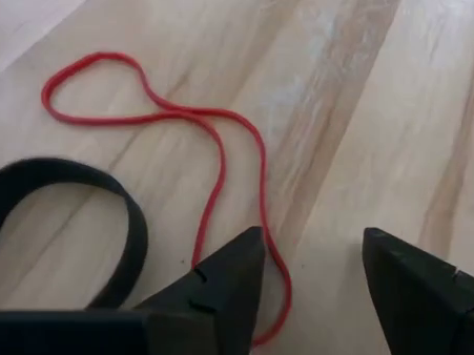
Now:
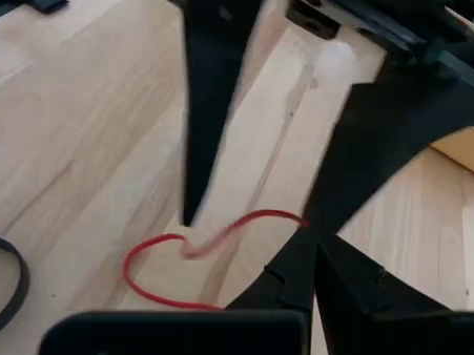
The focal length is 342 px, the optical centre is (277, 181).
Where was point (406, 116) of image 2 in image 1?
moved
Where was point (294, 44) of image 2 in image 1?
out of view
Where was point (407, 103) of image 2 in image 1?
out of view
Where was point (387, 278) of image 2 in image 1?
on the gripper
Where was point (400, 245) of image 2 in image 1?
out of view
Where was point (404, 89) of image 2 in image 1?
moved
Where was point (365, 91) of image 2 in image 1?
moved
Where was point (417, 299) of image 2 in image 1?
on the gripper
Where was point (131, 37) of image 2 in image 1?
out of view
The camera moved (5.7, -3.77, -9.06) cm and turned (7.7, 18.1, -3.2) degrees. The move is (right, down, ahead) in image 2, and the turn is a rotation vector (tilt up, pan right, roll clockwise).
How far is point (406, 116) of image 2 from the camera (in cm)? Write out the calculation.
Same point in image 1: it moved, so can't triangulate
Depth by eye ≈ 10.8 cm
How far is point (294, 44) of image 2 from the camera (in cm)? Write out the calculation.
Same point in image 1: out of view, so can't triangulate
Depth by eye ≈ 37.4 cm
